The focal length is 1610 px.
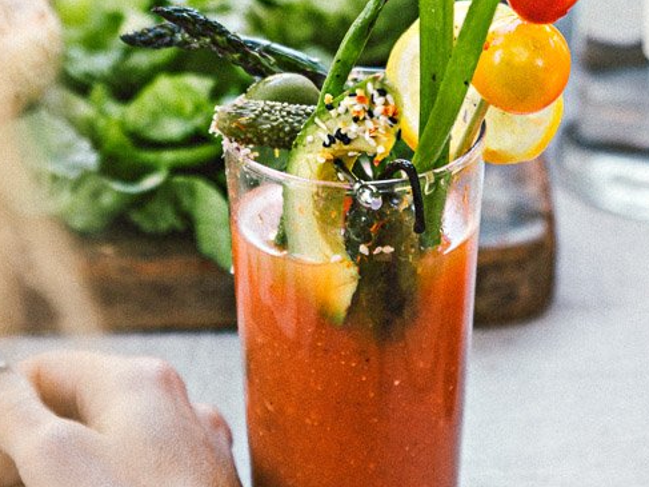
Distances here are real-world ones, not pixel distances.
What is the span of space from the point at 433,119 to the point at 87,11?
565 mm

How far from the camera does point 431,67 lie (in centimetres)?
64

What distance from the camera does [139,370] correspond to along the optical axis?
768 mm

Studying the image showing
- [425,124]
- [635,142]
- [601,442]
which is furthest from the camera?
[635,142]

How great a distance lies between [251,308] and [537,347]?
0.29 meters

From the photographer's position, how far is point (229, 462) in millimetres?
756

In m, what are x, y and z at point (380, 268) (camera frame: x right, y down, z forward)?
(0.02, 0.01, 0.67)

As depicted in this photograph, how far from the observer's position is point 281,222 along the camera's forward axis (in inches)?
26.6

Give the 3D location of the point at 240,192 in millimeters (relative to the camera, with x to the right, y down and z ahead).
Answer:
(-36, -22, 702)

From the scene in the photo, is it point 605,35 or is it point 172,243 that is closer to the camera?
point 172,243

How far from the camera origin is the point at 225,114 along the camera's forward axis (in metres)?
0.68

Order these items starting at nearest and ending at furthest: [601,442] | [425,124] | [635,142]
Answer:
1. [425,124]
2. [601,442]
3. [635,142]

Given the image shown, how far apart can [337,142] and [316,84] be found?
72 millimetres

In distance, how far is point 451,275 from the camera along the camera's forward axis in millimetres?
691

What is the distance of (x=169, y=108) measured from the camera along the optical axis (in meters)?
1.00

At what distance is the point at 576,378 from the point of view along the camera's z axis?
923 millimetres

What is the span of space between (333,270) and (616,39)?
1.86ft

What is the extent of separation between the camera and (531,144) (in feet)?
2.34

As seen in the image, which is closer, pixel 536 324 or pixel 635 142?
pixel 536 324

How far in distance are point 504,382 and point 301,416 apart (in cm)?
24

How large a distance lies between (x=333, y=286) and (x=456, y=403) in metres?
0.09

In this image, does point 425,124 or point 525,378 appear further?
point 525,378

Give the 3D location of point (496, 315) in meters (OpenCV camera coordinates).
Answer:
(0.10, 0.04, 0.97)
